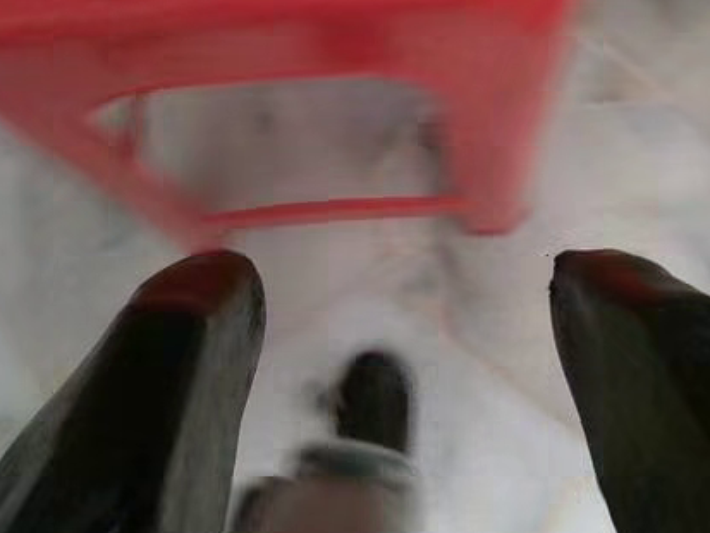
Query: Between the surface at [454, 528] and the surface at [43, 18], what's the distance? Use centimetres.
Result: 55.4
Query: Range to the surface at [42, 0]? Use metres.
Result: 0.231
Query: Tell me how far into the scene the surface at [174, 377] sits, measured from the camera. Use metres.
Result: 0.065
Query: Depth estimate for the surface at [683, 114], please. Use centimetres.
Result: 64.1
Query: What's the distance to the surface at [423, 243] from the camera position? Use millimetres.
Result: 652
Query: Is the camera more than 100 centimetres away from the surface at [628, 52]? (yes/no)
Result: no
